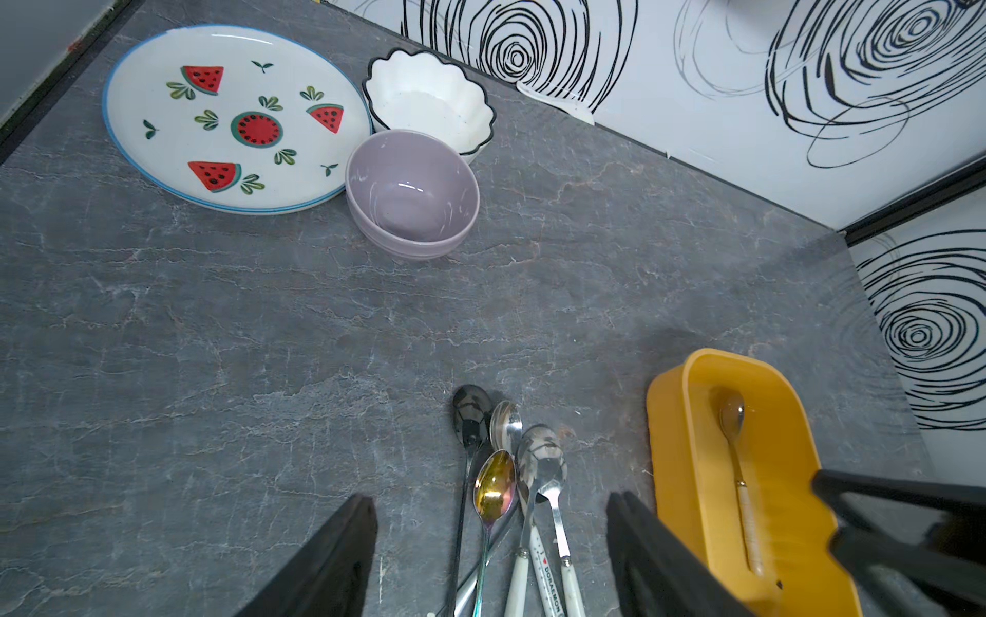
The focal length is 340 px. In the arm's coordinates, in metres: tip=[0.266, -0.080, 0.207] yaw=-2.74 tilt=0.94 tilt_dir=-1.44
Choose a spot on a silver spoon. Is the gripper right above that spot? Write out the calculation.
Silver spoon: at (539, 438)
Spot straight below the gripper: (399, 488)
Error right in the picture: about 0.122 m
Error up in the picture: about 0.038 m
Picture right, in the arm's axes = (cos(yaw), sin(yaw)) = (cos(-2.74), sin(-2.74)) = (-0.920, -0.391)
Picture up, in the arm's axes = (-sin(yaw), cos(yaw)) = (0.391, -0.920)
Move = error right * picture right + error up * picture up = 0.122 * (-0.920, -0.391) + 0.038 * (0.391, -0.920) = (-0.097, -0.083) m
Target = tip + move = (0.266, -0.080) + (-0.097, -0.083) = (0.169, -0.163) m
Distance to move = sqrt((-0.097)^2 + (-0.083)^2) = 0.128 m
Lined up (within 0.02 m)? 0.128 >= 0.02, so no
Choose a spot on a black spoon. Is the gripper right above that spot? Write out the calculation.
Black spoon: at (470, 401)
Spot straight below the gripper: (399, 488)
Error right in the picture: about 0.053 m
Error up in the picture: about 0.064 m
Picture right, in the arm's axes = (cos(yaw), sin(yaw)) = (cos(-2.74), sin(-2.74)) = (-0.920, -0.391)
Picture up, in the arm's axes = (-sin(yaw), cos(yaw)) = (0.391, -0.920)
Move = error right * picture right + error up * picture up = 0.053 * (-0.920, -0.391) + 0.064 * (0.391, -0.920) = (-0.024, -0.080) m
Target = tip + move = (0.266, -0.080) + (-0.024, -0.080) = (0.242, -0.160) m
Distance to move = sqrt((-0.024)^2 + (-0.080)^2) = 0.084 m
Lined up (within 0.02 m)? 0.084 >= 0.02, so no
